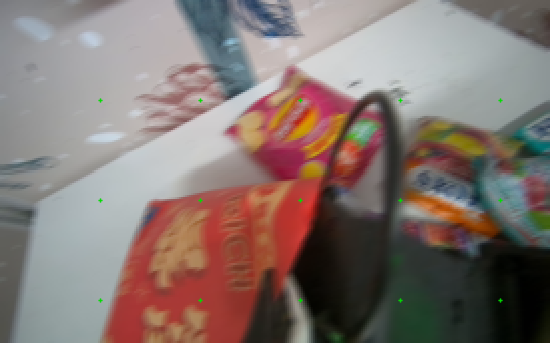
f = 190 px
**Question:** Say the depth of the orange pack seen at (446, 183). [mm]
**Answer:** Roughly 279 mm.

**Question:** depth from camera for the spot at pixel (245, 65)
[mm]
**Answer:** I'd estimate 464 mm.

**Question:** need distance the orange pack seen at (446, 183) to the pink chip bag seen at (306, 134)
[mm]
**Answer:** Around 213 mm, point to point.

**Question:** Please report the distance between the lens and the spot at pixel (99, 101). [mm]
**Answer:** Somewhere near 384 mm.

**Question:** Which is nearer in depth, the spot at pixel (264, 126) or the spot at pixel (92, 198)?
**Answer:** Should be the spot at pixel (264, 126).

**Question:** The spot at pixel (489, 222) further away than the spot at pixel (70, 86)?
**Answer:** no

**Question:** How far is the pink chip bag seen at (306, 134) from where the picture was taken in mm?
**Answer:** That's 329 mm.

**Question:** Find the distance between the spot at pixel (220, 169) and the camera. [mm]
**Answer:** Roughly 402 mm from the viewpoint.

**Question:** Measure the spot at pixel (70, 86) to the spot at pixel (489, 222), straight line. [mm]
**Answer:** About 692 mm.

